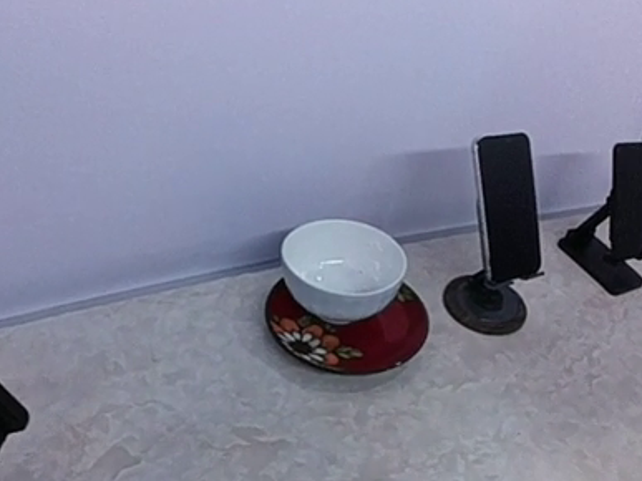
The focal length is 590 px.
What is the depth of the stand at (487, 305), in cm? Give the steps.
Physical span ~ 9.2 cm
Edge pixels: (449, 285), (522, 324)
Apparent span = sqrt((522 - 449)**2 + (324 - 285)**2) = 83 px
Depth = focal length * physical span / apparent span = 590 * 9.2 / 83 = 65.4 cm
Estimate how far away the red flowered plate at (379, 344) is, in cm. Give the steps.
Physical span ~ 15.4 cm
Edge pixels: (268, 325), (429, 331)
Apparent span = sqrt((429 - 268)**2 + (331 - 325)**2) = 161 px
Depth = focal length * physical span / apparent span = 590 * 15.4 / 161 = 56.4 cm
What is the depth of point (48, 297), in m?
0.562
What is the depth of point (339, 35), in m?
0.515
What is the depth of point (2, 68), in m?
0.390
